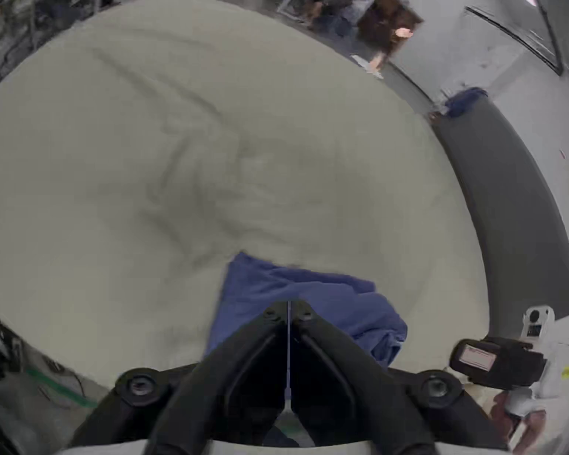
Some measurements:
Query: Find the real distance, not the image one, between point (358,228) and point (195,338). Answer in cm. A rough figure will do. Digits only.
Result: 34
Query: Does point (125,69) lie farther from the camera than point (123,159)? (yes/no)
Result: Yes.
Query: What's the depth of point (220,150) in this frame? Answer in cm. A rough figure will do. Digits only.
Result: 33
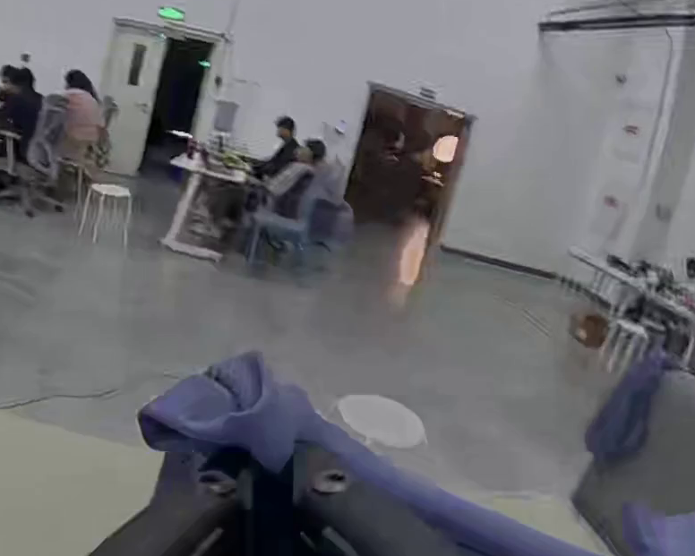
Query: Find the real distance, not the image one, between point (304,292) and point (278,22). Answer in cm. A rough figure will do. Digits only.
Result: 390
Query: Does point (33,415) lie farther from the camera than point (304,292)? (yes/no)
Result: No.
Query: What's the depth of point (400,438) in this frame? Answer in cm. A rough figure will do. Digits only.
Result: 167
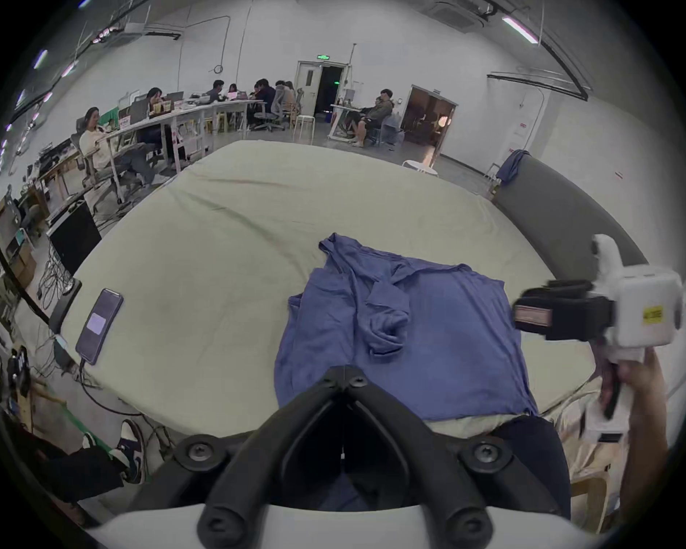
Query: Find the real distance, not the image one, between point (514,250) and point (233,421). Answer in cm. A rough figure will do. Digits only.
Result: 121
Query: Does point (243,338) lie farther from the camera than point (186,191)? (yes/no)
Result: No.
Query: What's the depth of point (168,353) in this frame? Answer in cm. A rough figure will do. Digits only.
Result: 25
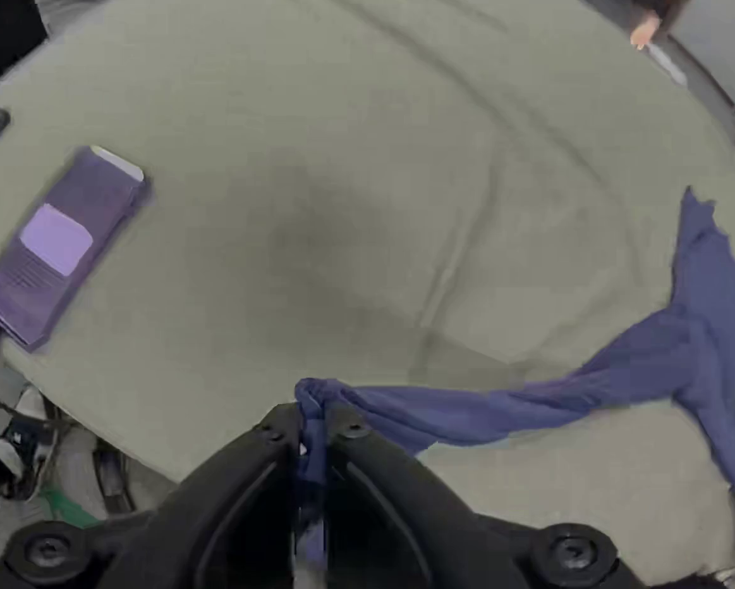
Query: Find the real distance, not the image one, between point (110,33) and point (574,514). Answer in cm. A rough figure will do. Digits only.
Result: 70
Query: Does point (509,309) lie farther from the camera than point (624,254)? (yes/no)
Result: No.
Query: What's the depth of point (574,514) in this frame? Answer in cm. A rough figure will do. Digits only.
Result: 25
